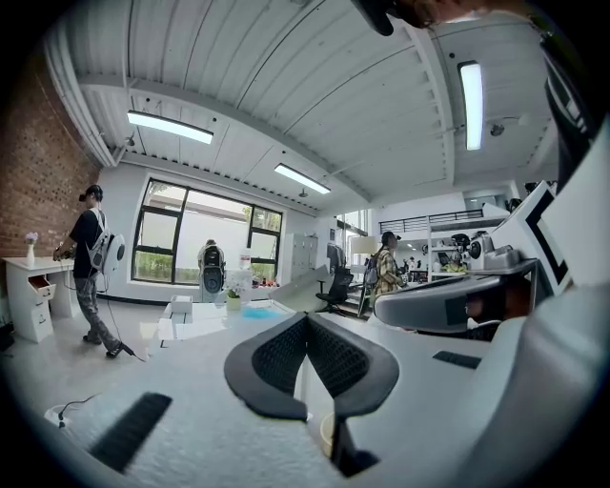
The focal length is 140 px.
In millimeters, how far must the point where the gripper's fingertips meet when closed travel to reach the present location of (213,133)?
2179

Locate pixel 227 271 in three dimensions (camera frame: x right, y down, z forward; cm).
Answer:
(-187.8, 70.7, 327.4)

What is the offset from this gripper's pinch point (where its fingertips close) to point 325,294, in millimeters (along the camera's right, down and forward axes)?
(449, 1071, 2857)

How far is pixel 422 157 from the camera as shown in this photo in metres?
1.817

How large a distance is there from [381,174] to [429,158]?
940 millimetres

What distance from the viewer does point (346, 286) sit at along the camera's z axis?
285.3 cm

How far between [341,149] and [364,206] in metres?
1.934

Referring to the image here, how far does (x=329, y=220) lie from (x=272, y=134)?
13.108ft

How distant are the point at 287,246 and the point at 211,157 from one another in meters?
2.701

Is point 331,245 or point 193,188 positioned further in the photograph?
point 331,245

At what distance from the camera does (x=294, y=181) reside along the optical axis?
10.263 ft

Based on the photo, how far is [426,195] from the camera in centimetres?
250.8

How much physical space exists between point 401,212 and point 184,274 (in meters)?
7.509

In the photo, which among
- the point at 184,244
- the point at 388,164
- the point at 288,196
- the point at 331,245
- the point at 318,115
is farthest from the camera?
the point at 331,245

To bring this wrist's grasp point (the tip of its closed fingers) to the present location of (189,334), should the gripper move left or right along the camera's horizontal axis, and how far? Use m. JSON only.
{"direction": "left", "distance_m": 0.501}

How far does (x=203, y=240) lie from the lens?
9.735 ft

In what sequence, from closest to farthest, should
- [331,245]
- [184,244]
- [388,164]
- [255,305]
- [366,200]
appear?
1. [255,305]
2. [388,164]
3. [184,244]
4. [366,200]
5. [331,245]

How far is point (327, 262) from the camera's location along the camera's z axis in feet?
14.687

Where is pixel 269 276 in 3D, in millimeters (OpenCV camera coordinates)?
(-1006, 1001, 4067)

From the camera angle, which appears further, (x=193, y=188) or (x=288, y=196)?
(x=288, y=196)

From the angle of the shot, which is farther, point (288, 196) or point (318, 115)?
point (288, 196)

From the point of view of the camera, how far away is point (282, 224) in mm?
4258

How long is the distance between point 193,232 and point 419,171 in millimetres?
4895

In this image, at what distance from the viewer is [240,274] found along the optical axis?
9.413 ft

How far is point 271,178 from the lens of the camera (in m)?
3.035

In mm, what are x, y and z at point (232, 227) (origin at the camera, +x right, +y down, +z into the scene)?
(-1821, -383, 3438)

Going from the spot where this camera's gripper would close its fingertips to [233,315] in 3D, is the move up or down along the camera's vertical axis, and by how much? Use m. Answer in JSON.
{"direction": "down", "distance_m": 0.385}
